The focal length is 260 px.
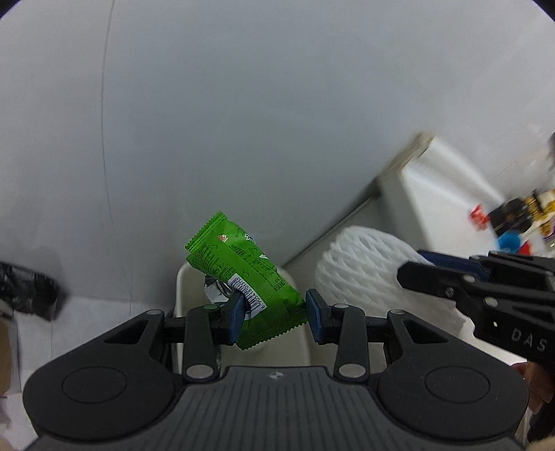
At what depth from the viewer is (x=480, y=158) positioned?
0.280 metres

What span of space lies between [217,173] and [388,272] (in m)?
0.182

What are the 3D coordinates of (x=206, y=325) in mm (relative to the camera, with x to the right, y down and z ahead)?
(-24, 32, 82)

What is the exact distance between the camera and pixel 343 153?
0.803ft

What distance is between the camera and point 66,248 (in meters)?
0.313

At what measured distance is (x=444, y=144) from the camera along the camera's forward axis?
24.1 cm

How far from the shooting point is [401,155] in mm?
242

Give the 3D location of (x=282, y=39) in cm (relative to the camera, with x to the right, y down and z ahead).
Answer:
(0.4, -12.7, 13.2)

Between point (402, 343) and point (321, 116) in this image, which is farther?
point (321, 116)

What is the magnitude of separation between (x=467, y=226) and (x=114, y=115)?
46.6 centimetres

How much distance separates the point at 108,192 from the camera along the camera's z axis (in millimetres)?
230

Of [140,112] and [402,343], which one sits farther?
[140,112]

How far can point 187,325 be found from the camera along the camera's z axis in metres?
0.081

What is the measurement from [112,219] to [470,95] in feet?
1.441

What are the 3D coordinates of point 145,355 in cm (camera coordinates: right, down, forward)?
(-3.8, 3.6, 6.1)

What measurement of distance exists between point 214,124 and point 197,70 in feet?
0.170

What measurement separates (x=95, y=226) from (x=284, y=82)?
0.293 metres

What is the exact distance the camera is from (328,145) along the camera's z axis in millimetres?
232

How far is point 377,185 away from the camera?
26.9cm

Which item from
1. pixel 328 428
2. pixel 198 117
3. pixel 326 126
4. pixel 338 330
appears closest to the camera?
pixel 328 428

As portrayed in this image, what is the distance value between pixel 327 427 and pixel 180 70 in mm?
196

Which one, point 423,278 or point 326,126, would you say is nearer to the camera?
point 423,278

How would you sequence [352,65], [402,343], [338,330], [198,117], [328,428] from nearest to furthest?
1. [328,428]
2. [402,343]
3. [338,330]
4. [352,65]
5. [198,117]
